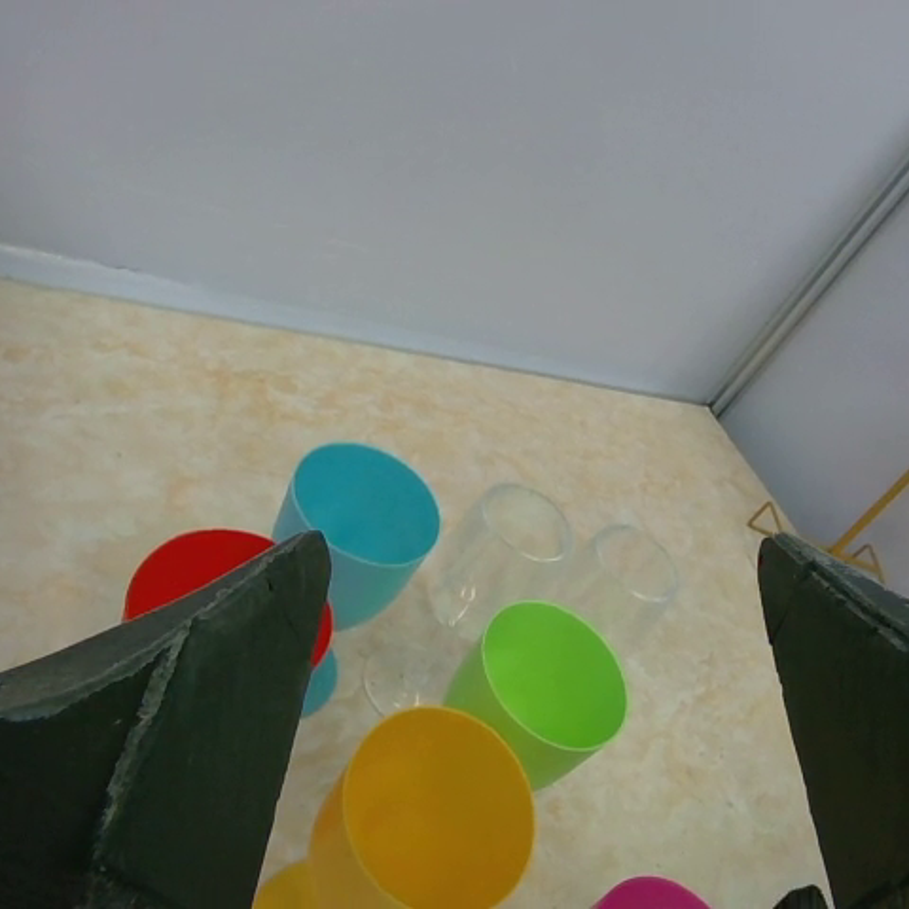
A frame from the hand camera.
Does a tool sliding straight from the green cup at (540, 677) to the red cup at (186, 563) move toward the image's left edge? yes
If a detector's box slid from the blue cup at (351, 491) onto the green cup at (540, 677) by mistake, did it slide right or left? right
In pixel coordinates, is x of the blue cup at (351, 491) minus x of the red cup at (186, 563) positive or negative? positive
With image rows numbered from the top starting at zero, is the row number of the green cup at (540, 677) larger than that of the blue cup at (351, 491)? yes
